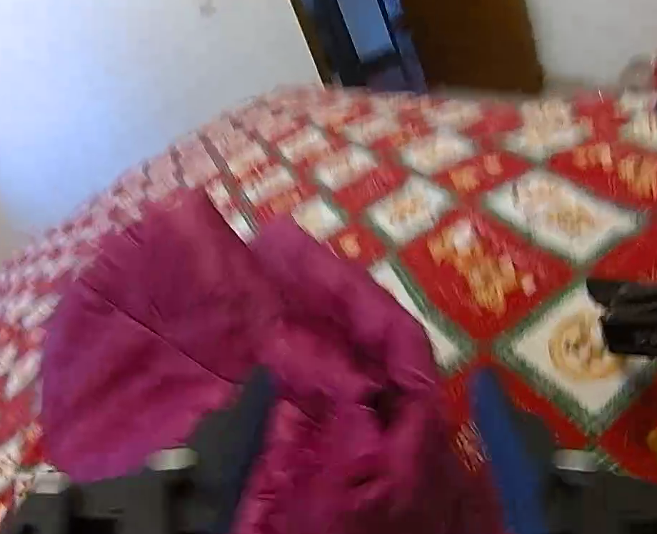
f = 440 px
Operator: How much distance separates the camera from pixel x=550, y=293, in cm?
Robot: The camera is 28.8 cm from pixel x=550, y=293.
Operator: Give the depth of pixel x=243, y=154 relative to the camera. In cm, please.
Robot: The depth is 88.6 cm.
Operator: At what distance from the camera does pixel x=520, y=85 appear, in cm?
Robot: Depth: 212.9 cm.
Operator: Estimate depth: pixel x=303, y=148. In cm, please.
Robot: Somewhere near 75.6 cm.
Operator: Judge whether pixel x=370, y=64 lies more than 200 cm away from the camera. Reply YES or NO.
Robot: YES.
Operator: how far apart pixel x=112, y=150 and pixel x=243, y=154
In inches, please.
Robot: Around 59.1 in.
